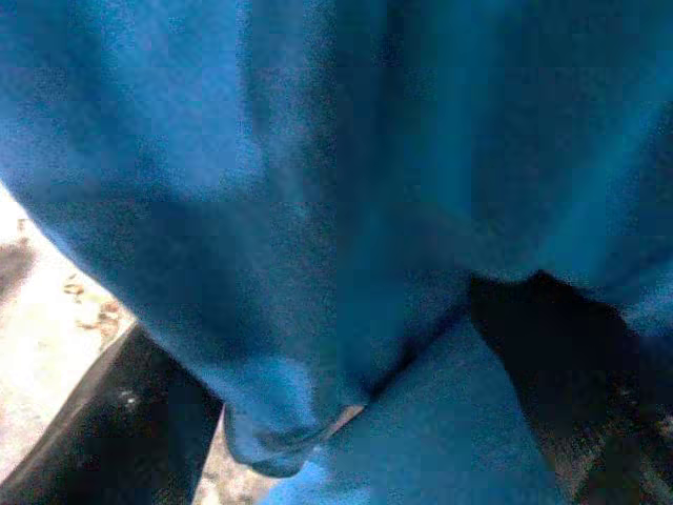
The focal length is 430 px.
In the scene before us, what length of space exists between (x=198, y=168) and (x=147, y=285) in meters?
0.019

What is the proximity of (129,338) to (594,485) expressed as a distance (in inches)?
2.78

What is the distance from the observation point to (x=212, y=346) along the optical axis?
64mm

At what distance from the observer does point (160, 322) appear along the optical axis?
62 millimetres

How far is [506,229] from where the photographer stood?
6.1cm

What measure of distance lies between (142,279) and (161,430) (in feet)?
0.074

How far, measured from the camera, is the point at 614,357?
0.197 feet

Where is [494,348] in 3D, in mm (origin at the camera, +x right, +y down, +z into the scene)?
(31, 19, 84)

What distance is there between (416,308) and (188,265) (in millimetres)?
43

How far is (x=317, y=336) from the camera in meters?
0.066

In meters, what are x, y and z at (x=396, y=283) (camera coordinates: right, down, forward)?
(0.010, 0.006, 0.074)

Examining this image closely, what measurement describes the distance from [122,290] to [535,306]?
0.066 metres

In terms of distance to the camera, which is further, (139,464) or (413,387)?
(413,387)

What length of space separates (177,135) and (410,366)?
0.067m

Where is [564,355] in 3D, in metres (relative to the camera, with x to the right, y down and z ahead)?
(0.035, 0.016, 0.066)

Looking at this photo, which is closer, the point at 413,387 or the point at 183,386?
the point at 183,386

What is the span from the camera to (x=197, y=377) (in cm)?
6.5

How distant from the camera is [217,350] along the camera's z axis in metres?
0.064

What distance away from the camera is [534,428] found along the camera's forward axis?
0.073 meters

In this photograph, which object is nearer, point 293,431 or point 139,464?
point 139,464

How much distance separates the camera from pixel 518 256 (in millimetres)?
64
